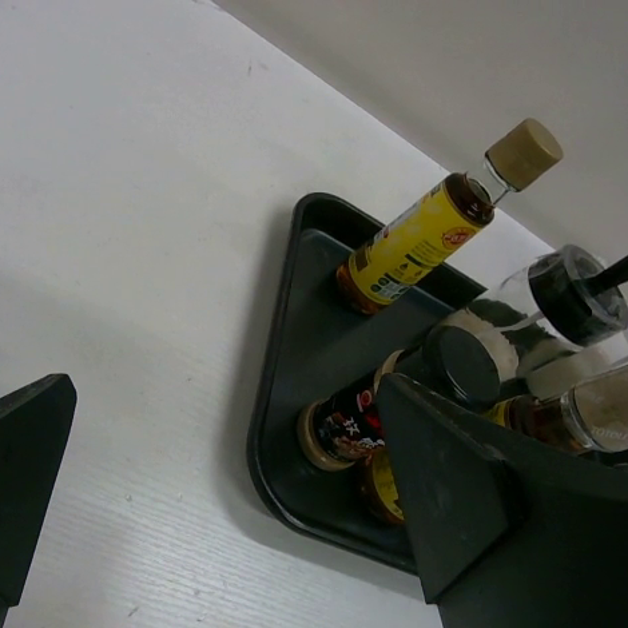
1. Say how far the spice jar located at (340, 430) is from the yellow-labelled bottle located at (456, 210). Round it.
roughly 14 centimeters
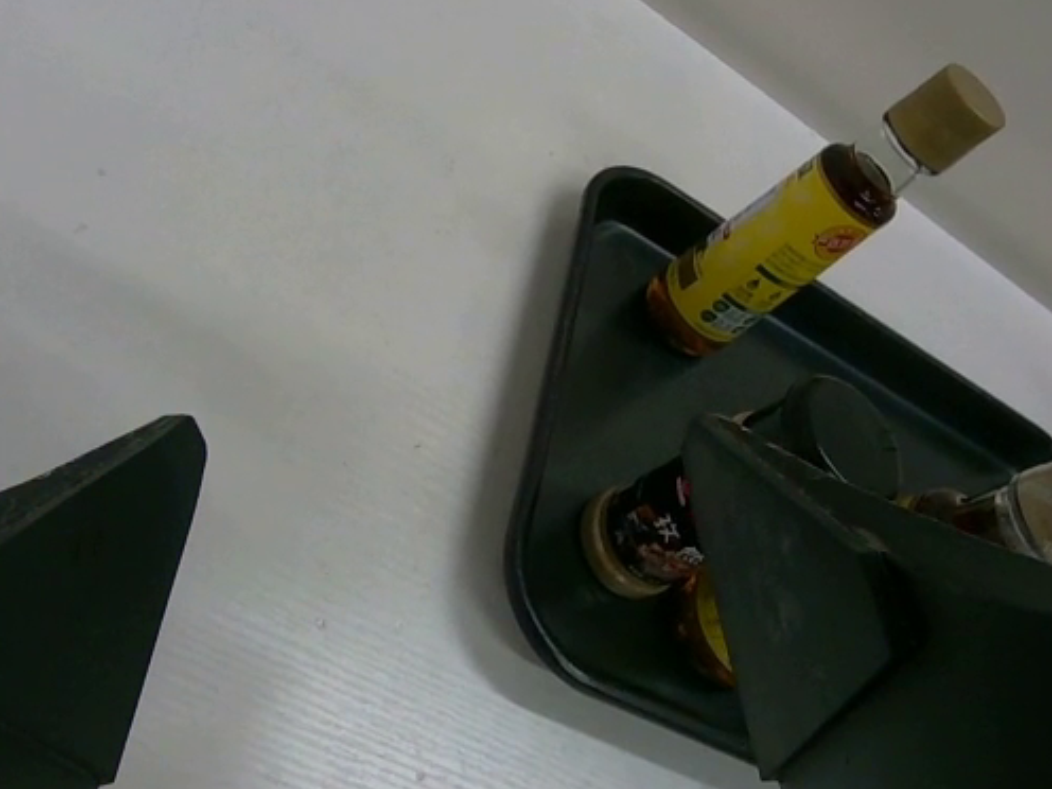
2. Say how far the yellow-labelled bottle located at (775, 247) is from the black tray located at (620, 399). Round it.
roughly 9 centimeters
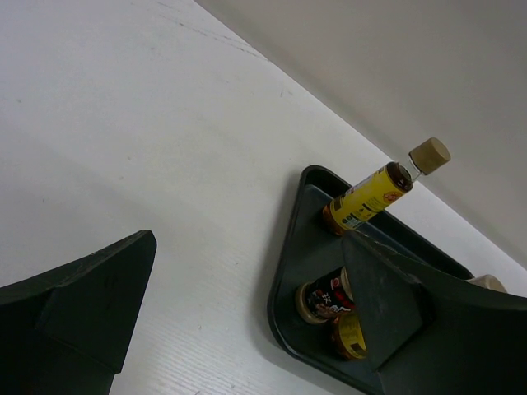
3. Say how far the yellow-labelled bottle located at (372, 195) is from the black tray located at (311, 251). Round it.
roughly 9 centimeters
